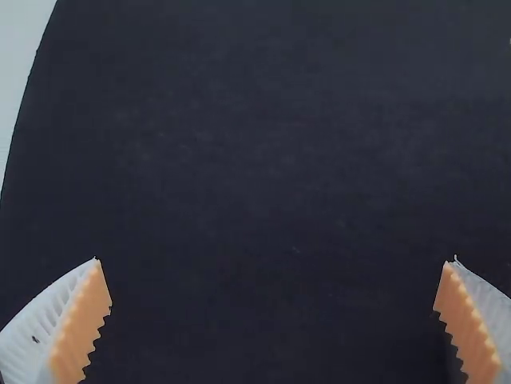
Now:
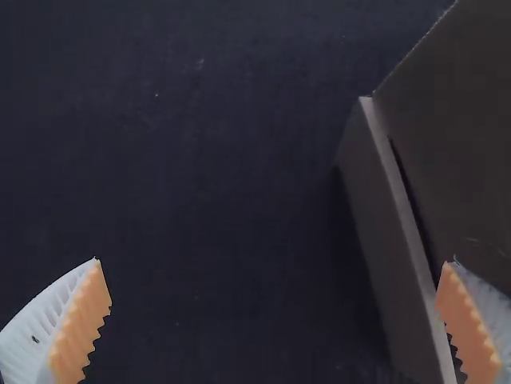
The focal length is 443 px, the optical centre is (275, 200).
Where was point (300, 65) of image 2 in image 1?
[429, 240]
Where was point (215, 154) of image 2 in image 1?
[347, 317]
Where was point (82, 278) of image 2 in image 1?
on the gripper
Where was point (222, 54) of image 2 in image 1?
[361, 217]
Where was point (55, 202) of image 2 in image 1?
[178, 331]
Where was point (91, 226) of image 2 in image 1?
[216, 361]
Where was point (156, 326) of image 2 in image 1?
out of view
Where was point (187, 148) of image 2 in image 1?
[321, 308]
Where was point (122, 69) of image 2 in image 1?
[260, 211]
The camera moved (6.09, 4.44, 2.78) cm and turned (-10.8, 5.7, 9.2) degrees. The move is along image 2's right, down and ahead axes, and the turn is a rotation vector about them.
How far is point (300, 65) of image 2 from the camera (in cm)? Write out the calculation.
Same point in image 1: (429, 240)
Lens distortion: too large to triangulate
Depth by eye: about 27.3 cm
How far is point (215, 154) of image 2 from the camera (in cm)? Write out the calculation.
Same point in image 1: (347, 317)
Lens distortion: too large to triangulate
Depth by eye: about 25.9 cm
